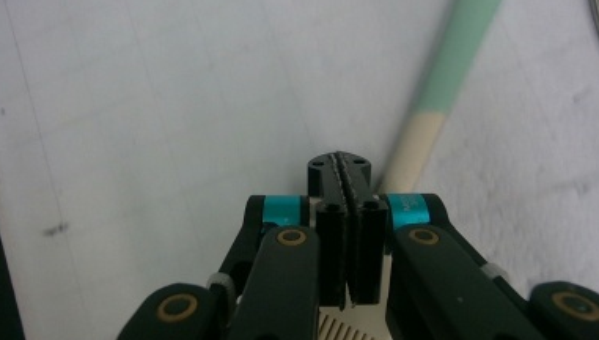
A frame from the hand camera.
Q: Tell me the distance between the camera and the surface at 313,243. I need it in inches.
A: Roughly 2.6 inches.
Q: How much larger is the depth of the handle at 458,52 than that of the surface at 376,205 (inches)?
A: Roughly 1.5 inches.
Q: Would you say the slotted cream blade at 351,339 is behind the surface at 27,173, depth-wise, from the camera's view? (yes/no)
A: No.
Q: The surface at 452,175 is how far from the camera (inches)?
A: Roughly 4.2 inches.
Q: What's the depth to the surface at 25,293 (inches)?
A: Roughly 4.9 inches.
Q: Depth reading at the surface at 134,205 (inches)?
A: Roughly 4.8 inches.
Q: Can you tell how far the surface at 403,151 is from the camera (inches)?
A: Roughly 4.3 inches.
